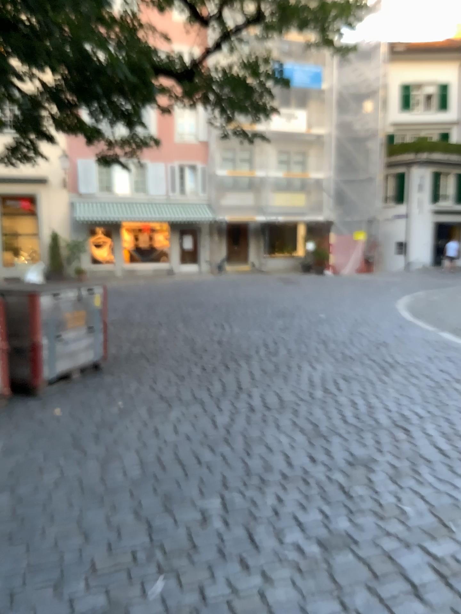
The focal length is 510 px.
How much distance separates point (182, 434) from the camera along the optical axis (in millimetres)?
3898

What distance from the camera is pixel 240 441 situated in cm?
375

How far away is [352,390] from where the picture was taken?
4.98m

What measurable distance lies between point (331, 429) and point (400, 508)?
1.25 meters

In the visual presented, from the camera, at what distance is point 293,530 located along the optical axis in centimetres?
253

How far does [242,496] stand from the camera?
289 cm

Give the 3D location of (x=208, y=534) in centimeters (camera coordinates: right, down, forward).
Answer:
(-10, 114, 250)

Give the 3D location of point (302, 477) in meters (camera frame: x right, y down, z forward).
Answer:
(0.44, 1.08, 3.13)

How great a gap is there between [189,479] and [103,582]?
3.34 feet

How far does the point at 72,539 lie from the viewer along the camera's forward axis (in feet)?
8.11

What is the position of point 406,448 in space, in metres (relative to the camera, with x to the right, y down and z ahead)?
(1.22, 1.03, 3.56)

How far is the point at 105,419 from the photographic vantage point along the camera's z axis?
420cm

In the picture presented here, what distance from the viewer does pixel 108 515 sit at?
2.70 metres

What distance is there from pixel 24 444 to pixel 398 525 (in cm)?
256

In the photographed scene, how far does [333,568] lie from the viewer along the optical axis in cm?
222
